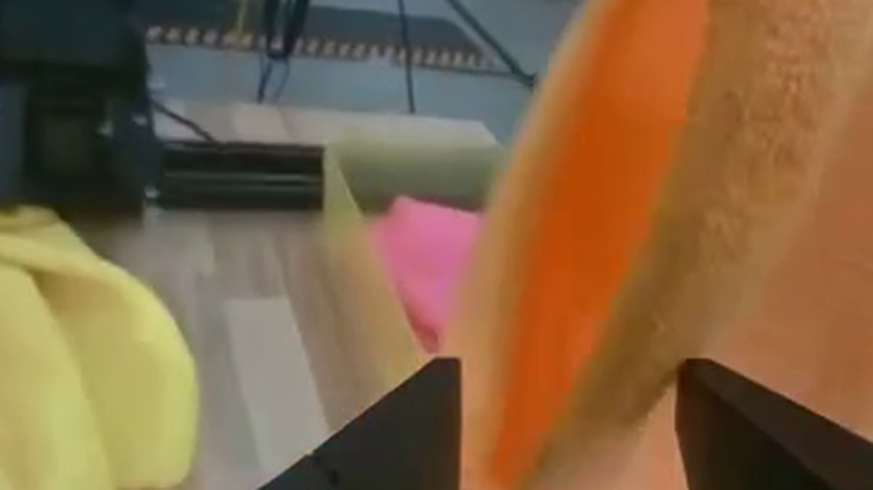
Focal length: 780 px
For a straight-on approach to the cloth at (3,412), shift the end effector 25.5 cm to the left and 15.2 cm down.
Looking down the gripper's axis, the fingertips are behind the cloth at (3,412) by 23.3 cm.
